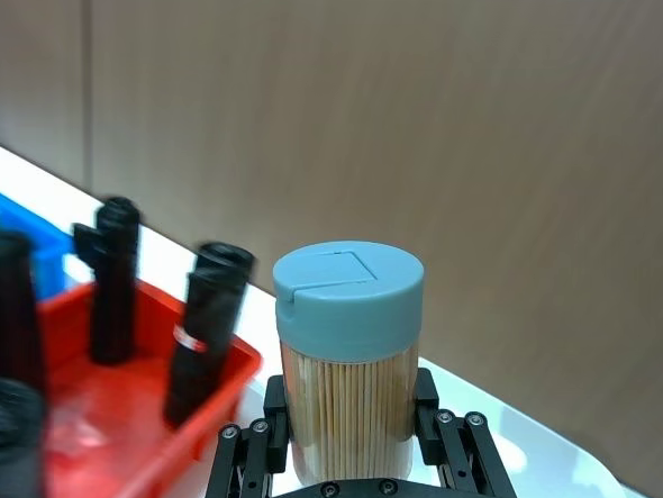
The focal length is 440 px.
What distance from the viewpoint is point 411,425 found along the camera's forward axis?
5.56 inches

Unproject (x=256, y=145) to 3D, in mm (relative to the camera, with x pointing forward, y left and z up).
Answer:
(504, 85, 117)

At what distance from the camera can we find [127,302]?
386 millimetres

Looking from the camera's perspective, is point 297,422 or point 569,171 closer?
point 297,422

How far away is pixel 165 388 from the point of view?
14.75 inches

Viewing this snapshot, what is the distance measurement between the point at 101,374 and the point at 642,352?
501mm

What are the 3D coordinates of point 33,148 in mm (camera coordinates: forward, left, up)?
(670, 450, 151)

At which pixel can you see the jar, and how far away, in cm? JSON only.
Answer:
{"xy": [347, 363], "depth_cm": 11.9}

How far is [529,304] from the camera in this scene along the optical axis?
1.434 feet

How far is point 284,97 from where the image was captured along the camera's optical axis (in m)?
0.47

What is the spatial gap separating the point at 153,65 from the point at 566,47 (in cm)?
43.8

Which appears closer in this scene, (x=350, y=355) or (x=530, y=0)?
(x=350, y=355)

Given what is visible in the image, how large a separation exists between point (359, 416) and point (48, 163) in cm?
71.6

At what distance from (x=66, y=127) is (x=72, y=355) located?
37.1 centimetres

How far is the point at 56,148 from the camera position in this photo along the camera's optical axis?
647 millimetres

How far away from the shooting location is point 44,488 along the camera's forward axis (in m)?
0.21

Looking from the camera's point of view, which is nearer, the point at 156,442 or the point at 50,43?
the point at 156,442

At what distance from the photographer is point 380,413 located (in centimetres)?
12.7
